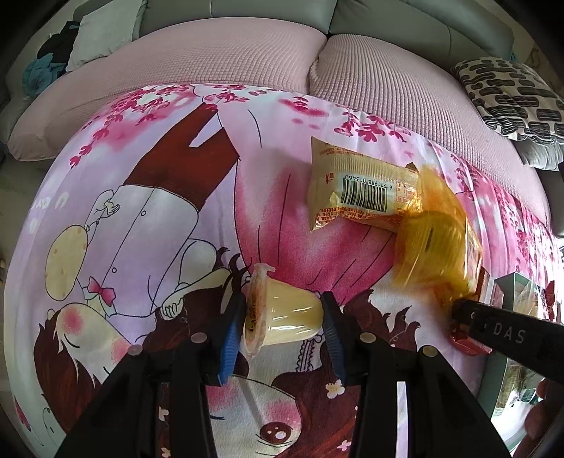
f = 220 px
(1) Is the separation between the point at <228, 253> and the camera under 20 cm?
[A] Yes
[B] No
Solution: [A]
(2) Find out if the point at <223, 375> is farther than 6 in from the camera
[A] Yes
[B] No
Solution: [B]
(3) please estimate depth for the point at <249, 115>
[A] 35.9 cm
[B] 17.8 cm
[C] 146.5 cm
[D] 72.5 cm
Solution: [B]
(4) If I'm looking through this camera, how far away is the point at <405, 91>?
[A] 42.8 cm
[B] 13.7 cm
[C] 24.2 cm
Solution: [C]
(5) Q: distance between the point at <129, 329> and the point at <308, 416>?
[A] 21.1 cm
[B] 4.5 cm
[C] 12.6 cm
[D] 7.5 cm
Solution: [C]
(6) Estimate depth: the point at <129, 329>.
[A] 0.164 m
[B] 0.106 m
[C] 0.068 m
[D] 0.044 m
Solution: [B]
